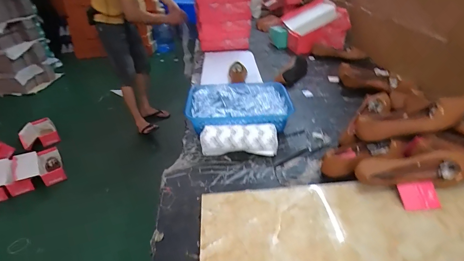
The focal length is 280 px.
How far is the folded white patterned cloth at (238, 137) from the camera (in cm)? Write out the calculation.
Edge pixels: (199, 139), (277, 139)
Physical size: about 21.6 cm
Size in the image = 277 - 199 = 78 px
Depth = focal length * physical size / size in the image = 280 * 21.6 / 78 = 77.5 cm
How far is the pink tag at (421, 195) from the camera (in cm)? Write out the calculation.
Edge pixels: (399, 195), (437, 195)
Physical size: about 8.1 cm
Size in the image = 437 - 399 = 38 px
Depth = focal length * physical size / size in the image = 280 * 8.1 / 38 = 59.7 cm
